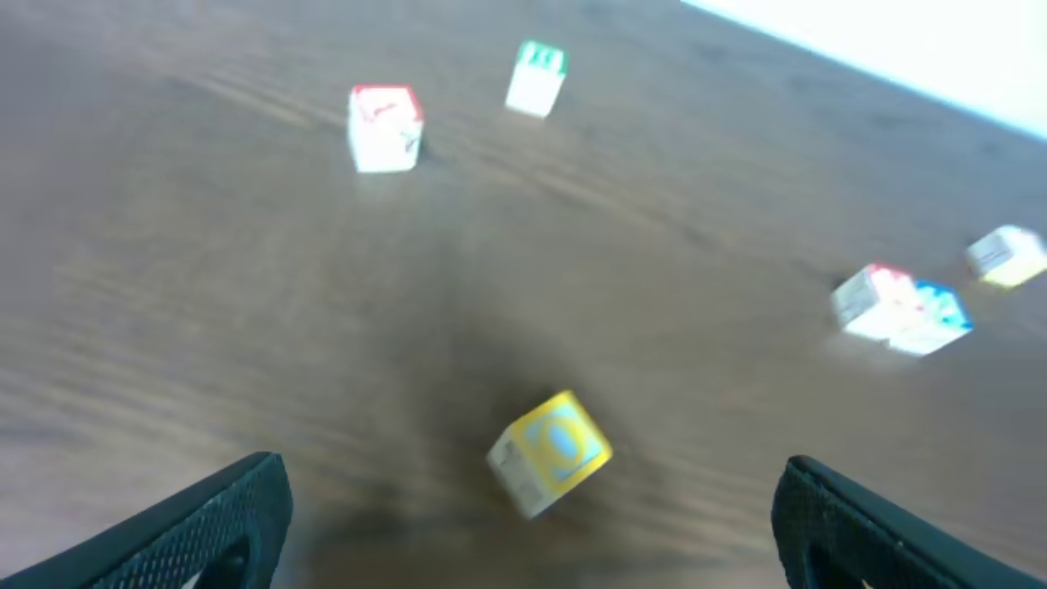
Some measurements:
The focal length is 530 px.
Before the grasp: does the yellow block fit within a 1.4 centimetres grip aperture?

no

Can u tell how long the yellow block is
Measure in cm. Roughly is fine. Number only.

4

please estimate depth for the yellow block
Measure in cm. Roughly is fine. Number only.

19

